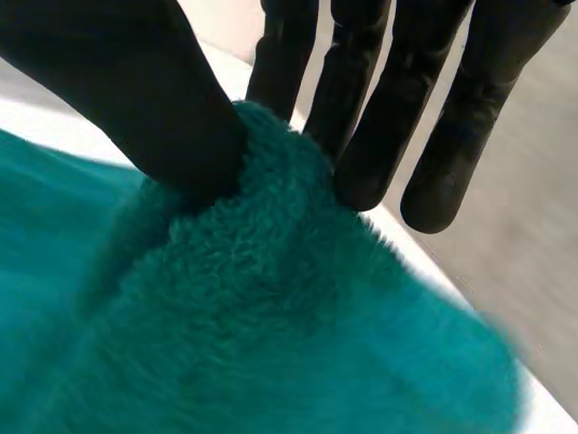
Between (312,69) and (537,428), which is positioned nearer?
(537,428)

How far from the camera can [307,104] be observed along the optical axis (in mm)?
807

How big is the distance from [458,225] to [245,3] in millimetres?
551

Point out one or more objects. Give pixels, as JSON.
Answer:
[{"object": "towel", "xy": [224, 363]}]

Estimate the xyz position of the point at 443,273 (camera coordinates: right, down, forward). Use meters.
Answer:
(0.222, 0.081, 0.604)

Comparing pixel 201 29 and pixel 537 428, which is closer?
pixel 537 428

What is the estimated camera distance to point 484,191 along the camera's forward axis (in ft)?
1.908

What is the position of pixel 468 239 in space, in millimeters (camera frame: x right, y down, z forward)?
(252, 31, 591)

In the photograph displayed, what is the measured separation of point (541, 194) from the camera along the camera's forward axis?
0.534 meters

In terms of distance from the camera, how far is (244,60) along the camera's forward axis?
86.8 centimetres

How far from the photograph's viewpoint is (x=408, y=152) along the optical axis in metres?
0.660

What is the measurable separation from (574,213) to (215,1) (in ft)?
2.157

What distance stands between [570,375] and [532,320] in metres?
0.073

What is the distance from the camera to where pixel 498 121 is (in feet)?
1.887

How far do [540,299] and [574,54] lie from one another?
1.019 feet

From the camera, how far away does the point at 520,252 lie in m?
0.546

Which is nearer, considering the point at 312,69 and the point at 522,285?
the point at 522,285

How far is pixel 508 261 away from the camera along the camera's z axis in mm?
555
